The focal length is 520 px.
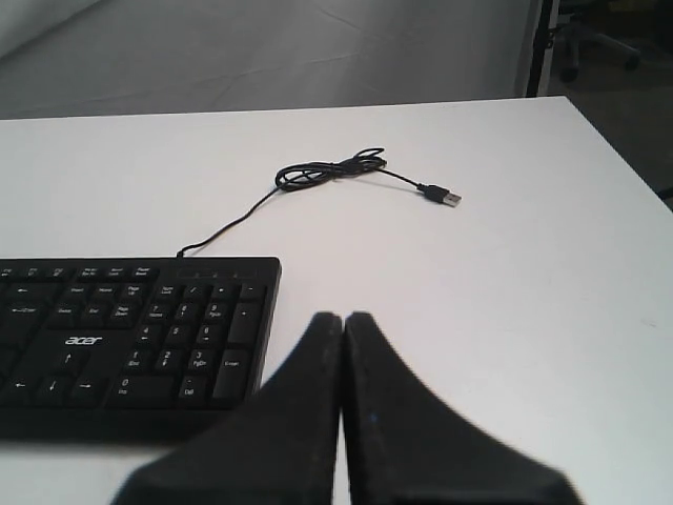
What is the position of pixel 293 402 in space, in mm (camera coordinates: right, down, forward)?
(-6, 25, 76)

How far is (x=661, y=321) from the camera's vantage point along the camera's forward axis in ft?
1.131

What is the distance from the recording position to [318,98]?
3.878 ft

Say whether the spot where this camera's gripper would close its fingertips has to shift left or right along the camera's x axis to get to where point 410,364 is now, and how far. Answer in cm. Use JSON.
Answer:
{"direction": "right", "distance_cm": 4.5}

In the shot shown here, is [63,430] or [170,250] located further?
[170,250]

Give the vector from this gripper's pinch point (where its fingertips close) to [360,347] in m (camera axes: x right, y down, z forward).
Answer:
(0.003, -0.012, -0.023)

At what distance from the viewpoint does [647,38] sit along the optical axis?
10.087 ft

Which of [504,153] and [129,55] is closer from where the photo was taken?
[504,153]

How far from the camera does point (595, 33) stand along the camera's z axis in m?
2.743

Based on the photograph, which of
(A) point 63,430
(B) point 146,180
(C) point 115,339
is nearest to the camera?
(A) point 63,430

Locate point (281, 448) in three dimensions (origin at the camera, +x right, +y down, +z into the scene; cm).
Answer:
(-0.6, 2.6, 6.2)

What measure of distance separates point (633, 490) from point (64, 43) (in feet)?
4.022

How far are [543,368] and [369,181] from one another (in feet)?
0.807

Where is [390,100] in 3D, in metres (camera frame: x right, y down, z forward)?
(0.126, -0.299, 1.189)

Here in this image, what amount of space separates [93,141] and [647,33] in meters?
3.407

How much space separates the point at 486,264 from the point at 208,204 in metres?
0.253

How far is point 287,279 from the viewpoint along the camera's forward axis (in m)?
0.393

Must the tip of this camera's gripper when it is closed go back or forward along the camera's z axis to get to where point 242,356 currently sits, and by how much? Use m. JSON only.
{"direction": "forward", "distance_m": 0.186}

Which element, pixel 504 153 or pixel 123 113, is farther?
pixel 123 113

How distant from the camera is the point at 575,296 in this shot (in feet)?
1.201

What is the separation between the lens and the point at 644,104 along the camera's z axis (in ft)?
7.899

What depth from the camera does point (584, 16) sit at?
2.822 meters

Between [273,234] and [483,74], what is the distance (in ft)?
2.913

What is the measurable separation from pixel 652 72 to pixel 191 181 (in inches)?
116.42

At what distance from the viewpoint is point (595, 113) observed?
2373 millimetres

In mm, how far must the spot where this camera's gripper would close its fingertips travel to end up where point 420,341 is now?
229

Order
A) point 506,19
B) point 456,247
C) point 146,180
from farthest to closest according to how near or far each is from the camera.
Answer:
1. point 506,19
2. point 146,180
3. point 456,247
